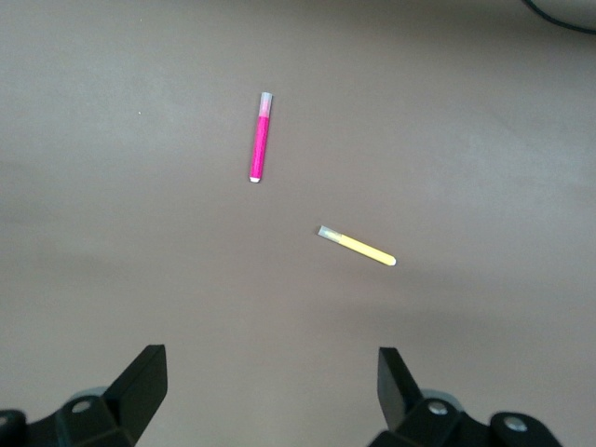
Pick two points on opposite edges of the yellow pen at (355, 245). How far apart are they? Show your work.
Real size ≈ 13.5 cm
Edges: (319, 229), (396, 263)
Size in the image = √((396 - 319)² + (263 - 229)²) = 84 px
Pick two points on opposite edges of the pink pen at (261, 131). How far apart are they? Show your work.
Real size ≈ 13.5 cm
Edges: (254, 182), (267, 92)
Size in the image = √((267 - 254)² + (182 - 92)²) = 91 px
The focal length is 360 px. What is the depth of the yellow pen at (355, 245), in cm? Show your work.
Depth = focal length × real size / size in the image = 360 × 13.5 / 84 = 57.9 cm
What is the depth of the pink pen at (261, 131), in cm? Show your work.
Depth = focal length × real size / size in the image = 360 × 13.5 / 91 = 53.4 cm
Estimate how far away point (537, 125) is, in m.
0.557
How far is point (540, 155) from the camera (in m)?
0.563
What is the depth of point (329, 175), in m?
0.561
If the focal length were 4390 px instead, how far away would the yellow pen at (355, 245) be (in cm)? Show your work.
Depth = focal length × real size / size in the image = 4390 × 13.5 / 84 = 705.5 cm
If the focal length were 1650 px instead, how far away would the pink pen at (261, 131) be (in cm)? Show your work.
Depth = focal length × real size / size in the image = 1650 × 13.5 / 91 = 244.8 cm
